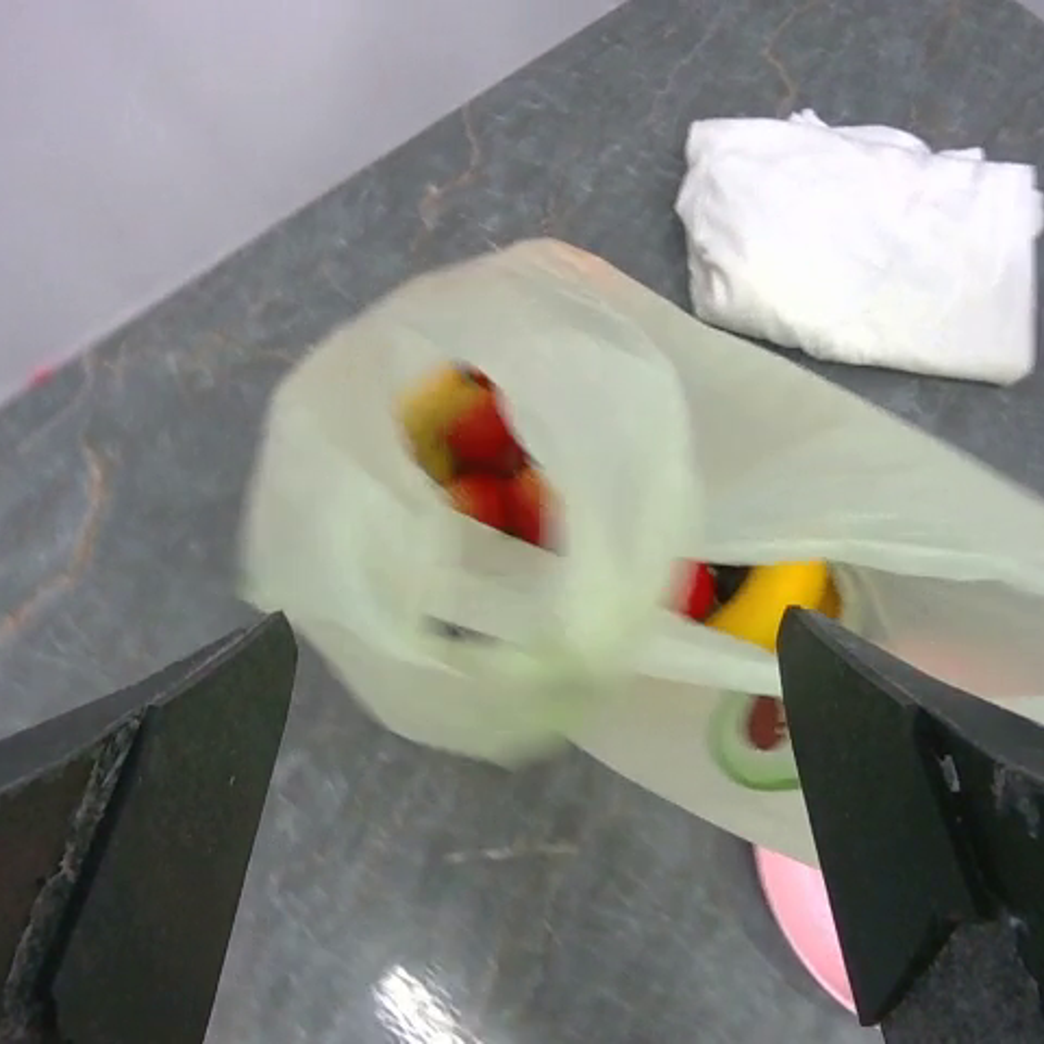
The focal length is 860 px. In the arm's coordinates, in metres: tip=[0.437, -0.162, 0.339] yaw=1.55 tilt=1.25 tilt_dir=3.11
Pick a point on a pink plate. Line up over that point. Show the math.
Pink plate: pixel (794, 886)
Spot straight below the gripper: (525, 782)
Error right in the image ≈ 0.138 m
Error up in the image ≈ -0.052 m
Image right, in the arm's axes = (cos(yaw), sin(yaw)) = (cos(1.55), sin(1.55)) = (0.021, 1.000)
Image up, in the arm's axes = (-sin(yaw), cos(yaw)) = (-1.000, 0.021)
Move = error right * image right + error up * image up = 0.138 * (0.021, 1.000) + (-0.052) * (-1.000, 0.021) = (0.055, 0.137) m
New position = tip + move = (0.437, -0.162) + (0.055, 0.137) = (0.492, -0.025) m
Distance to move = sqrt(0.055^2 + 0.137^2) = 0.148 m
Already lined up (within 0.02 m)? 0.148 >= 0.02, so no
